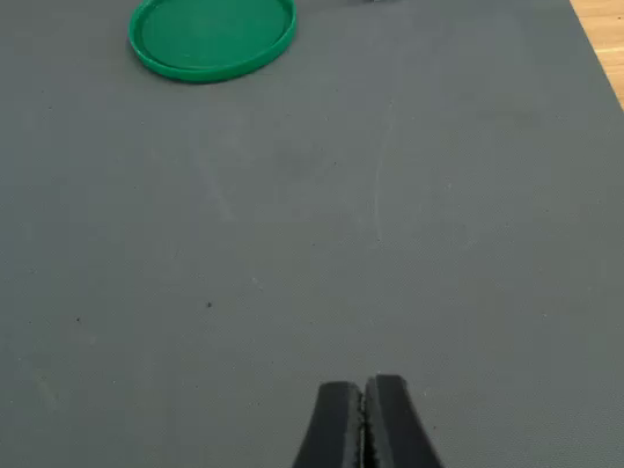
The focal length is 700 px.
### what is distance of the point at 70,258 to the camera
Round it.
About 11 inches

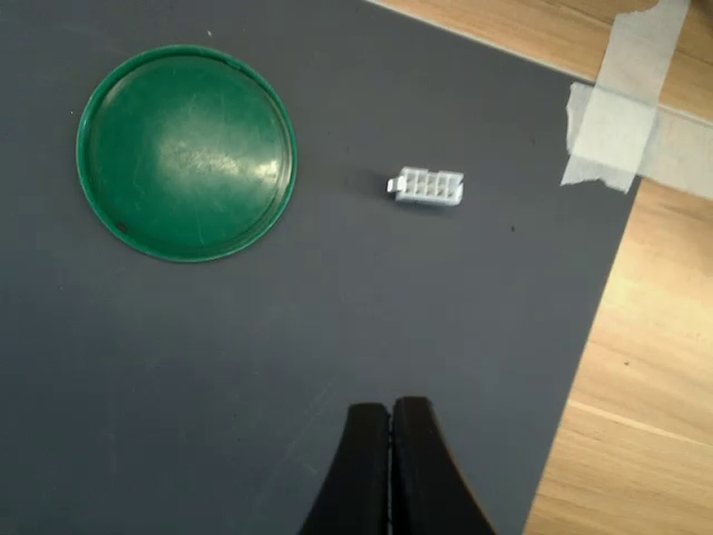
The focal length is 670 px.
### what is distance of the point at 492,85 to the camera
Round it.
About 12 inches

